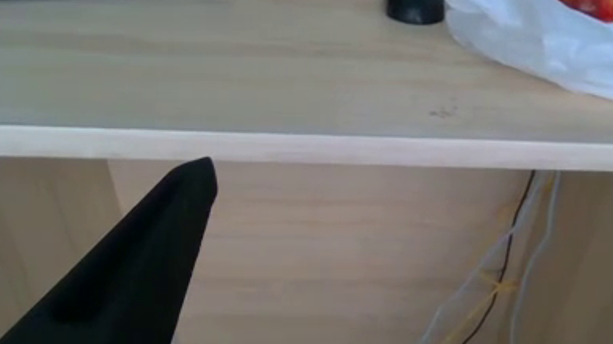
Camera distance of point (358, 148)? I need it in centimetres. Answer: 29.7 cm
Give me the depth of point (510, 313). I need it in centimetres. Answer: 96.6 cm
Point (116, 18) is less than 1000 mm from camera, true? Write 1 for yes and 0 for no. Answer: 1
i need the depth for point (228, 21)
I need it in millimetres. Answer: 425 mm
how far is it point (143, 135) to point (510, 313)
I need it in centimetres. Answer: 87.4 cm
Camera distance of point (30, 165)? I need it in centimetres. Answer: 66.2 cm
